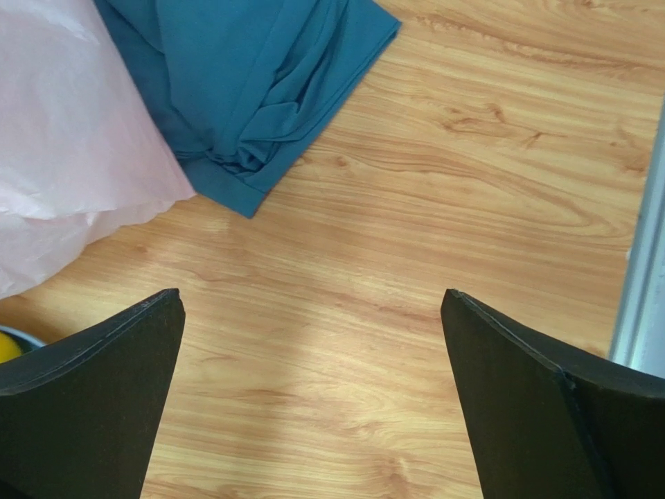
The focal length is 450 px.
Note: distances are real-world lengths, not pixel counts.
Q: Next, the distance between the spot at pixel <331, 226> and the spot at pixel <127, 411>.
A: ~285 mm
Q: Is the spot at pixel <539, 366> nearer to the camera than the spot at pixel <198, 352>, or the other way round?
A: the spot at pixel <539, 366>
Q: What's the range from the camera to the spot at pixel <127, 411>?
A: ~105 mm
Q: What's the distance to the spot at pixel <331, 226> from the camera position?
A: ~379 mm
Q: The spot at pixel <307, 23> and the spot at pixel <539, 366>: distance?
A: ~328 mm
